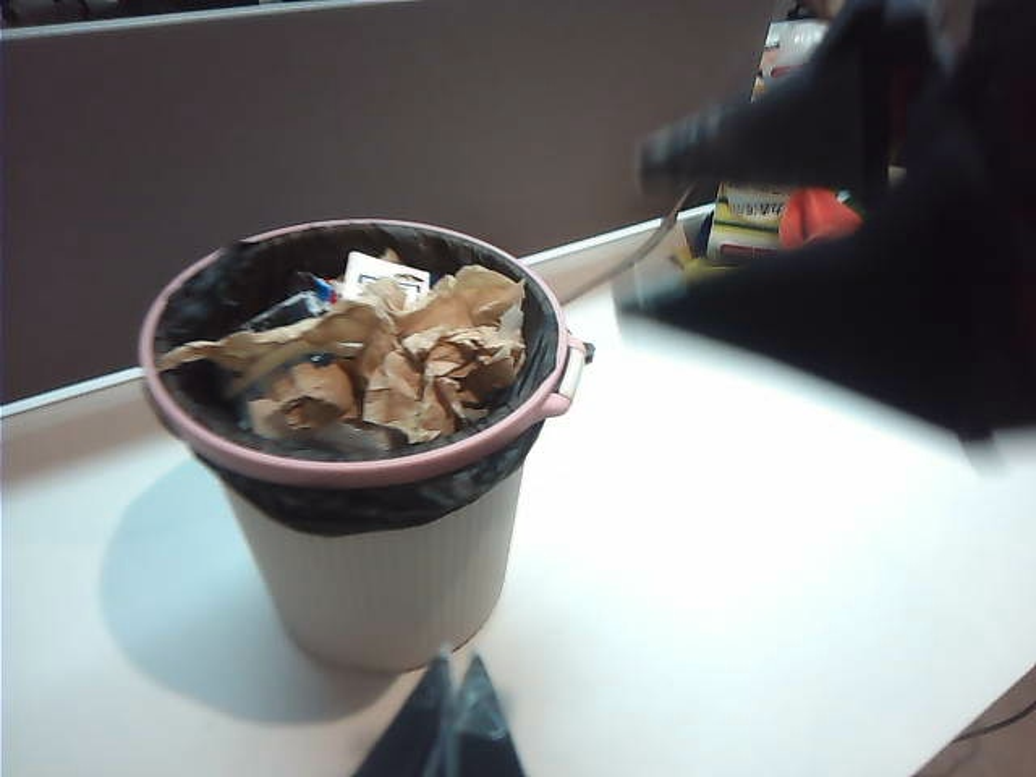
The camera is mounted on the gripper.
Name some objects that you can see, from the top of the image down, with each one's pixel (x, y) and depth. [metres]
- black trash bag: [250, 277], 0.499 m
- crumpled brown paper: [424, 369], 0.400 m
- white trash bin: [379, 599], 0.474 m

